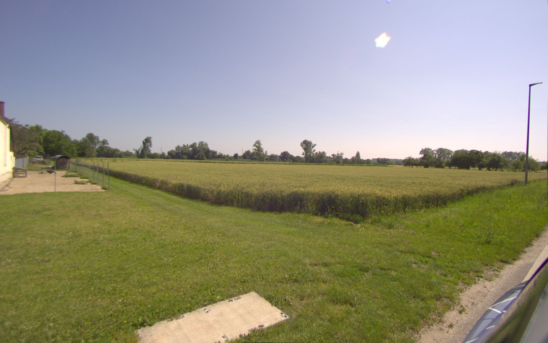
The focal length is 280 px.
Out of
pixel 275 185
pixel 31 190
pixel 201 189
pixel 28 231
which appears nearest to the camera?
pixel 28 231

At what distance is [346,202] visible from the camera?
8.42 metres

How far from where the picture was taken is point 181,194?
671 inches

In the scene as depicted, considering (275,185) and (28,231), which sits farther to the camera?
(275,185)

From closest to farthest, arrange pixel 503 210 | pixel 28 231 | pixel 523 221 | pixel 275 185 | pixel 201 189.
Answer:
1. pixel 28 231
2. pixel 523 221
3. pixel 503 210
4. pixel 275 185
5. pixel 201 189

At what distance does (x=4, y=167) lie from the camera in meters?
21.0

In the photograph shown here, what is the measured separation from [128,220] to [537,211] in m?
12.4

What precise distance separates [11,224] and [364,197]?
9.39m

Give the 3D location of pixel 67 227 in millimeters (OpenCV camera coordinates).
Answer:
(-5112, 1422, 7141)

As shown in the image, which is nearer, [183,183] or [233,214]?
[233,214]

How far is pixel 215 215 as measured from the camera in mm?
9894

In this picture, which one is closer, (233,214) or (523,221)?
(523,221)

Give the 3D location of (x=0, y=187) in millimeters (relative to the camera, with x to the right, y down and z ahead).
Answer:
(-17351, 1198, 18208)

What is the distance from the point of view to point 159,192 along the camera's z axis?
18.7 metres

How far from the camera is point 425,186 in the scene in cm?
1194

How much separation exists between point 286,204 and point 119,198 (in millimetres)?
8740

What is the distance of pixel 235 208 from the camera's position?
11.8 meters

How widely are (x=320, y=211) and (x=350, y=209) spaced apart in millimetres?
979

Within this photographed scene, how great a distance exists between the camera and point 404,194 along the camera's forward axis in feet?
29.0

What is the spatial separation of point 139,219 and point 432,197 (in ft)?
31.9

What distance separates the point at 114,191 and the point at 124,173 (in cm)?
1340

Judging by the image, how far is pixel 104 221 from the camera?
7.95 meters

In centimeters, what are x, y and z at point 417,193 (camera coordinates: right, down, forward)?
(493, 83, 947)
